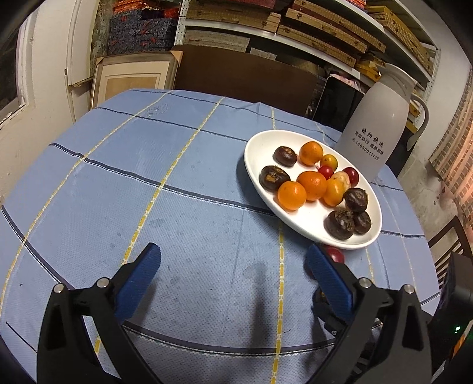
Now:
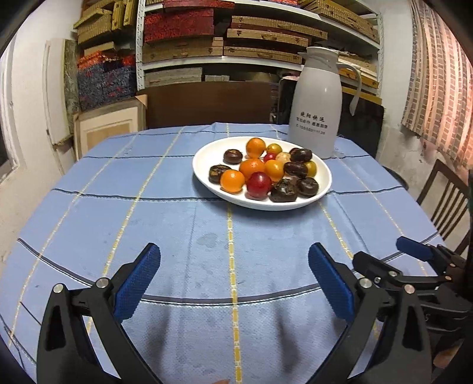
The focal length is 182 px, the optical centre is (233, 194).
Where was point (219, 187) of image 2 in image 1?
[272, 197]
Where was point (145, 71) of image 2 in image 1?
[187, 27]
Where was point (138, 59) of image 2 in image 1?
[183, 13]
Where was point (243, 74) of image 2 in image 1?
[291, 58]
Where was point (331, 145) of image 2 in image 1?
[377, 171]
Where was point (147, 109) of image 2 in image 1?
[180, 66]
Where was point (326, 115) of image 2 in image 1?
[385, 142]
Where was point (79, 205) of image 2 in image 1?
[81, 175]
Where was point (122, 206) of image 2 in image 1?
[140, 193]
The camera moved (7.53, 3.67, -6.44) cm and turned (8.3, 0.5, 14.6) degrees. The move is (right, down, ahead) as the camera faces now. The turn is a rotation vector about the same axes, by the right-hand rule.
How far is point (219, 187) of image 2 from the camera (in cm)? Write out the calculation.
Same point in image 1: (272, 197)
Lens distortion: small
Corrected for the turn = (272, 197) rotated by (-8.3, -0.5, -14.6) degrees = (274, 213)
Disparity in x = 274 − 219 = 55 px
Pixels from centre = 274 − 233 = 41 px
Depth = (focal length × move right − pixels from centre × move ahead) / disparity = (182 × 7.53 − 41 × (-6.44)) / 55 = (1370.46 − (-264.04)) / 55 = 1634.5 / 55 = 29.7 cm
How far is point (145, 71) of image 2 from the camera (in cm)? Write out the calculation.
Same point in image 1: (187, 27)
Lens distortion: too large to triangulate
Estimated depth ≈ 91.3 cm
